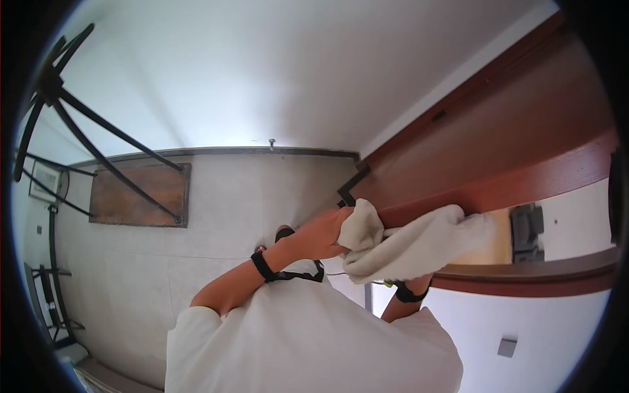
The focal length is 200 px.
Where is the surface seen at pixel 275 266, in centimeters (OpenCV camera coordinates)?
(-8.0, 12.9, 36.5)

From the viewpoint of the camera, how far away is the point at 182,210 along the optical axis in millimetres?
1204

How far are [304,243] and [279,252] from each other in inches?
2.02

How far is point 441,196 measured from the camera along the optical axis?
0.227m

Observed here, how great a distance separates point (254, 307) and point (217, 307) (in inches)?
3.49

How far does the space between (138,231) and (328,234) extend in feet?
5.408

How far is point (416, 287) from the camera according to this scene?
11.75 inches

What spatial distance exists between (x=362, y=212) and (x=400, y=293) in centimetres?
17.4

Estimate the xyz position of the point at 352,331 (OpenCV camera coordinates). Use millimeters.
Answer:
(51, 198, 250)

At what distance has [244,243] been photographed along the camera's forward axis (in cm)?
129.4

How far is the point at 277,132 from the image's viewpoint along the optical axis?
130.7cm

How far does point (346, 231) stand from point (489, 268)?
771mm

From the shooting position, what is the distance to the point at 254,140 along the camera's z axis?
1304 mm

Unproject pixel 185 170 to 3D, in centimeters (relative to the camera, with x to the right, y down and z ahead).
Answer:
(-97.6, -20.5, 124.6)

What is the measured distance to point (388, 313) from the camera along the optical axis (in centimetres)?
36.3

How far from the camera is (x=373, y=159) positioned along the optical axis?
1438 millimetres

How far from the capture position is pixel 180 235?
1186 millimetres

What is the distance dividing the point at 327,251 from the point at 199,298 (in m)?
0.283
